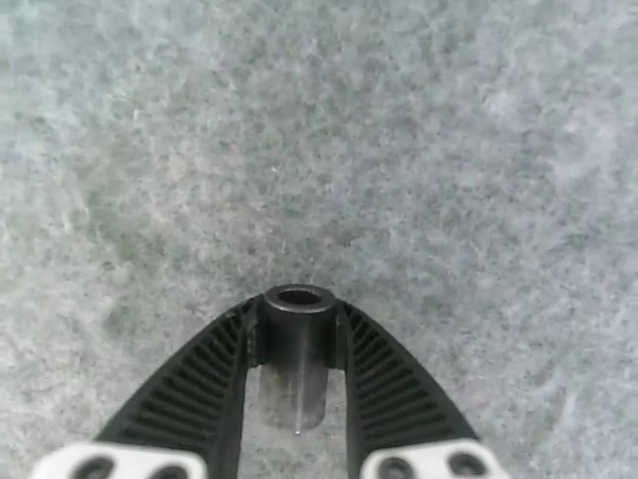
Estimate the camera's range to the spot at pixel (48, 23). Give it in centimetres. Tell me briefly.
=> The spot at pixel (48, 23) sits 12.1 cm from the camera.
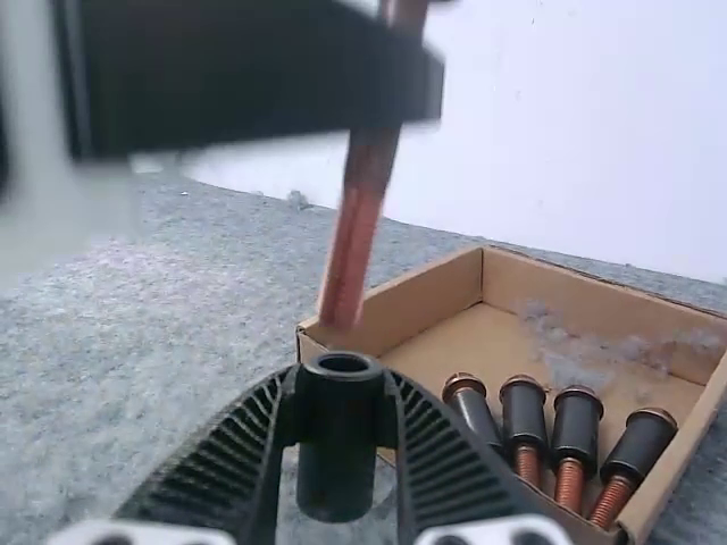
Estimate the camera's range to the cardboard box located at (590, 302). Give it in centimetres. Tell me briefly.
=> The cardboard box located at (590, 302) sits 27.5 cm from the camera.
